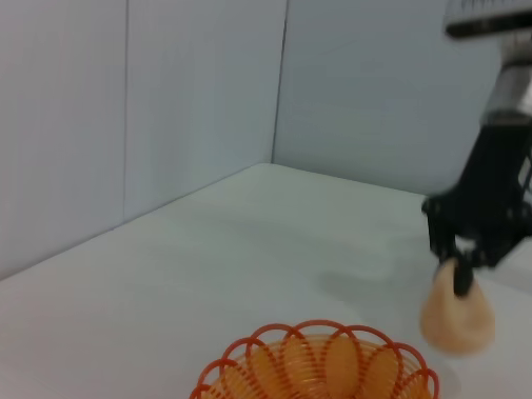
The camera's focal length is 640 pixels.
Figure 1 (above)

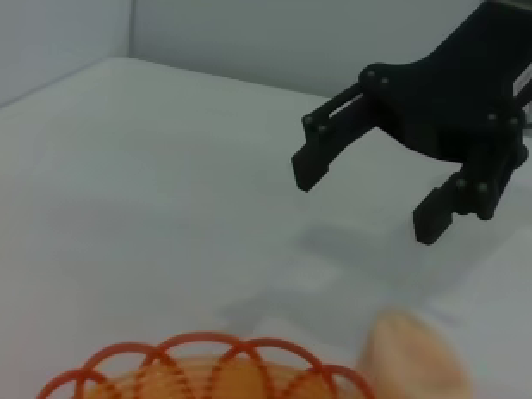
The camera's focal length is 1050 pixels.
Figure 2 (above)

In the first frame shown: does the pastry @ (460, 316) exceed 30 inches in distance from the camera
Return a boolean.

false

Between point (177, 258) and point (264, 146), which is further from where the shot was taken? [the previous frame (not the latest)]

point (264, 146)

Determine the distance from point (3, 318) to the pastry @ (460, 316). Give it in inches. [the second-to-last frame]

about 14 inches

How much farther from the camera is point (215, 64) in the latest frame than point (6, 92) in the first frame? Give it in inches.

18 inches

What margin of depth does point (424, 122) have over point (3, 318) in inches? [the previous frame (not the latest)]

about 17 inches

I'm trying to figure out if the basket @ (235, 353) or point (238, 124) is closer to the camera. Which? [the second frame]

the basket @ (235, 353)

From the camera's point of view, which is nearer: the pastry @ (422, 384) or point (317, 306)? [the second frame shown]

the pastry @ (422, 384)

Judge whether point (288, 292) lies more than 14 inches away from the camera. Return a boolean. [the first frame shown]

true

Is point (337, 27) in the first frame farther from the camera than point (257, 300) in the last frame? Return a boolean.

true

